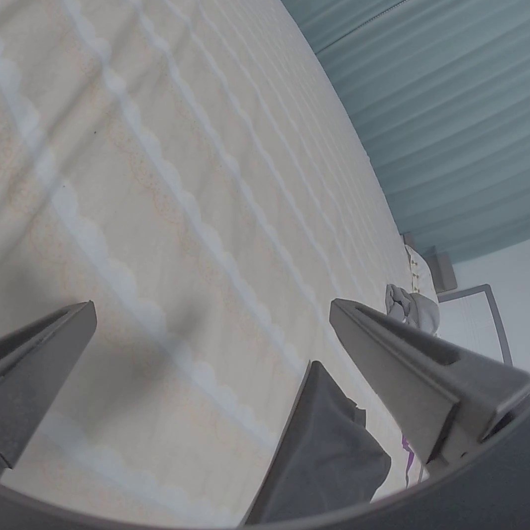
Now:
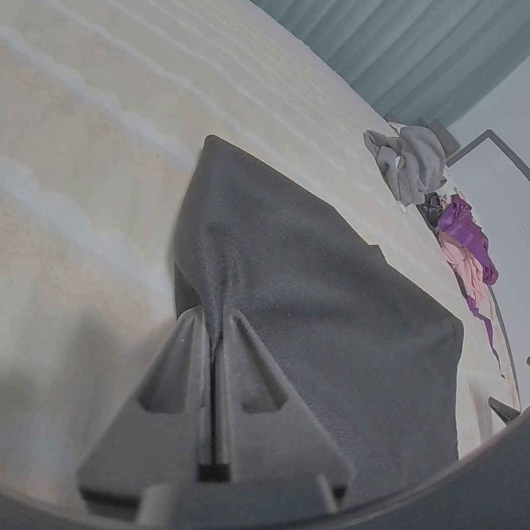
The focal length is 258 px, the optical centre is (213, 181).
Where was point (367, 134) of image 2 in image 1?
[390, 286]
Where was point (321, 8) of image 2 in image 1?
[394, 119]
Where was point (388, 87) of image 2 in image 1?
[419, 210]
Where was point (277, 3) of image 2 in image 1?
[358, 98]
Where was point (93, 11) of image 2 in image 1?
[270, 200]
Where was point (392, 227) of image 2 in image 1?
hidden
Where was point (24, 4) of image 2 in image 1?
[231, 197]
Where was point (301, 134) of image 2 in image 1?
hidden
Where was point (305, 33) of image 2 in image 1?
[369, 134]
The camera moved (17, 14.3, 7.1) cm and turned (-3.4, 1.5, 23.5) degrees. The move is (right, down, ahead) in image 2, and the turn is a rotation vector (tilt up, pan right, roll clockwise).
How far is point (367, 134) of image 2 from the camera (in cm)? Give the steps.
Same point in image 1: (390, 286)
Lens distortion: too large to triangulate
Depth by eye ≈ 52.2 cm
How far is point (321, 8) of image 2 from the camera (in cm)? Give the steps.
Same point in image 1: (394, 119)
Lens distortion: too large to triangulate
Depth by eye ≈ 119.7 cm
